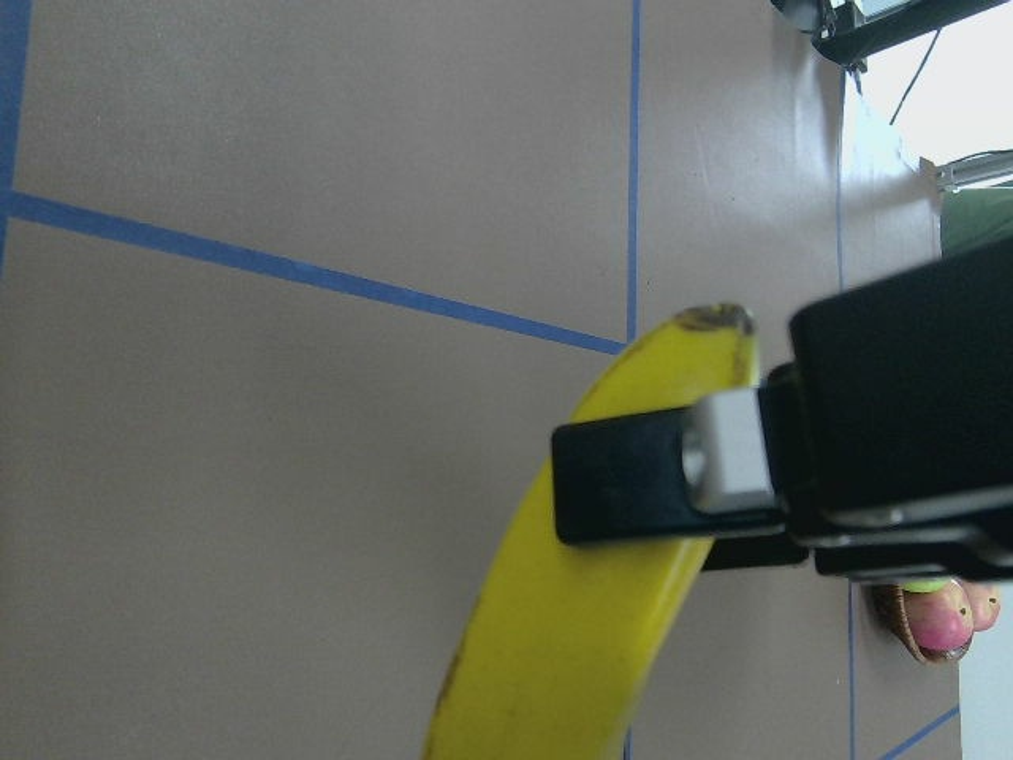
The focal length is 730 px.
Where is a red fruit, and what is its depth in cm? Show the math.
Pixel: (940, 618)
Edges: (909, 625), (970, 610)
Size in pixels = √((970 - 909)² + (625 - 610)²) = 63 px
Physical size ≈ 7.0 cm
Distance from the camera = focal length · physical size / size in pixels = 730 · 7.0 / 63 = 81.1 cm
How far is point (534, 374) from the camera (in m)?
0.47
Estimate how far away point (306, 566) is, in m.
0.35
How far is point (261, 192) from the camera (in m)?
0.35
